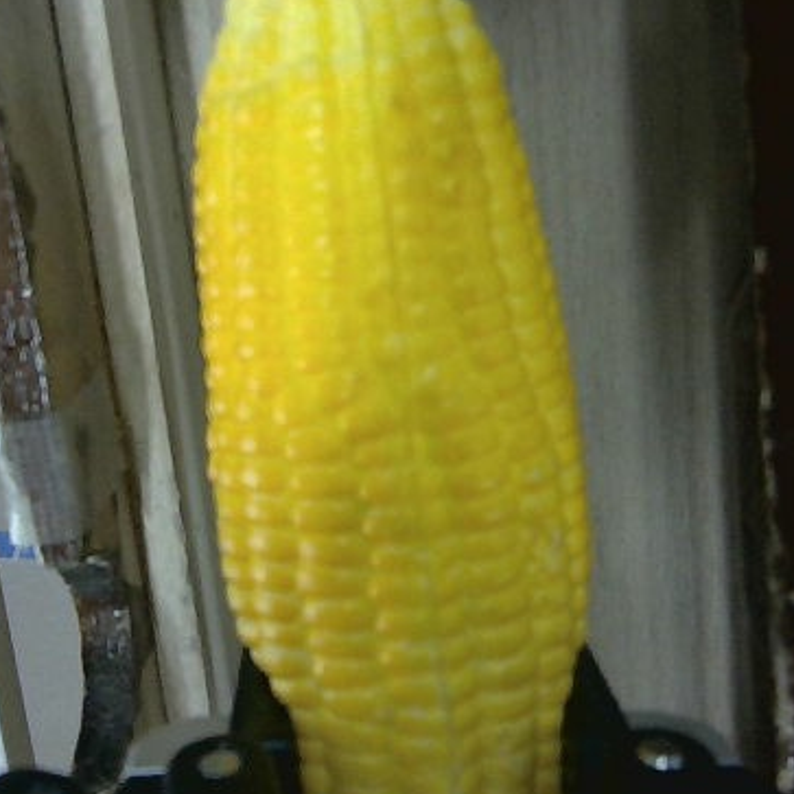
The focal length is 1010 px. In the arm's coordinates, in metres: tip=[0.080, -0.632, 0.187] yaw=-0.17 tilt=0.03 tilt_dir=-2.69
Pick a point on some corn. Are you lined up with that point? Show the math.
Corn: at (394, 445)
Going straight down, the gripper lands at: (408, 669)
Error right in the picture ≈ -0.003 m
Error up in the picture ≈ 0.047 m
Picture right, in the arm's axes = (cos(yaw), sin(yaw)) = (cos(-0.17), sin(-0.17)) = (0.986, -0.169)
Picture up, in the arm's axes = (-sin(yaw), cos(yaw)) = (0.169, 0.986)
Move = error right × picture right + error up × picture up = -0.003 × (0.986, -0.169) + 0.047 × (0.169, 0.986) = (0.005, 0.047) m
Target = tip + move = (0.080, -0.632) + (0.005, 0.047) = (0.085, -0.585) m
Distance to move = √(0.005² + 0.047²) = 0.047 m
Lined up (within 0.02 m)? 0.047 ≥ 0.02, so no
